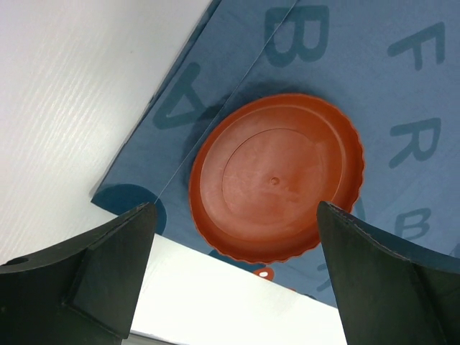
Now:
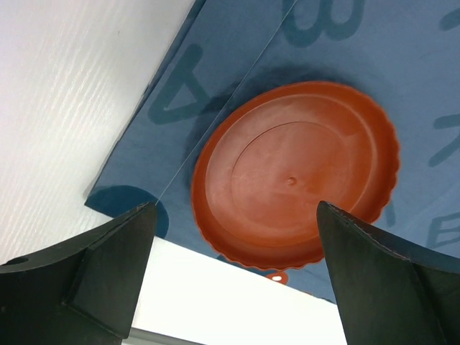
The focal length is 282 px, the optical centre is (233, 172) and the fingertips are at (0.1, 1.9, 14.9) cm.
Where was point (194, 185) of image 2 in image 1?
[190, 184]
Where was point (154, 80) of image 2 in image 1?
[159, 91]
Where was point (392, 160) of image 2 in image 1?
[358, 162]
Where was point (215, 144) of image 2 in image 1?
[209, 147]
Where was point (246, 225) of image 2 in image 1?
[236, 222]
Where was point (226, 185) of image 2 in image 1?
[218, 185]
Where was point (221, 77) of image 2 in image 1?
[215, 90]
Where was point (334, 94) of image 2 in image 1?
[308, 105]
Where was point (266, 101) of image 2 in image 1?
[252, 110]
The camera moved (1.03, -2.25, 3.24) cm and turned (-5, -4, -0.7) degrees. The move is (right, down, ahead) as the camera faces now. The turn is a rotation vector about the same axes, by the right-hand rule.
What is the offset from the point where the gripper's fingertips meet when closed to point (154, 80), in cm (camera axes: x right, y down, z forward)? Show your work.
In image 1: (159, 91)
Lens distortion: small
Without the rotation = (159, 91) rotated by (5, 4, 0.7) degrees = (179, 64)
Shift in x = 179 - 154 = 25 px
Pixels from centre = 179 - 233 = -54 px
Depth = (focal length * move right - pixels from centre * move ahead) / shift = (282 * 1.03 - (-54) * 3.24) / 25 = (290.46 - (-174.96)) / 25 = 465.42 / 25 = 18.6 cm
Right of the camera: about -5.3 cm
Down from the camera: about -6.2 cm
From the fingertips = (right, down, depth) - fingertips = (-5.3, -6.2, 18.6) - (0.1, 1.9, 14.9) = (-5.4, -8.1, 3.7) cm
If I closed now, would that point be between the fingertips? no
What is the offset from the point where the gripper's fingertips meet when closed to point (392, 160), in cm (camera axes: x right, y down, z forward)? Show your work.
In image 1: (358, 162)
Lens distortion: small
Without the rotation = (358, 162) rotated by (5, 4, 0.7) degrees = (384, 138)
Shift in y = 138 - 160 = -22 px
Pixels from centre = 138 - 172 = -34 px
Depth = (focal length * move down - pixels from centre * move ahead) / shift = (282 * (-2.25) - (-34) * 3.24) / (-22) = (-634.5 - (-110.16)) / (-22) = -524.34 / (-22) = 23.8 cm
Right of the camera = (x - centre x) * depth / focal length = (392 - 233) * 23.8 / 282 = 13.4 cm
Down from the camera = (y - centre y) * depth / focal length = (160 - 172) * 23.8 / 282 = -1.0 cm
From the fingertips = (right, down, depth) - fingertips = (13.4, -1.0, 23.8) - (0.1, 1.9, 14.9) = (13.3, -2.9, 8.9) cm
If I closed now, would that point be between the fingertips? no
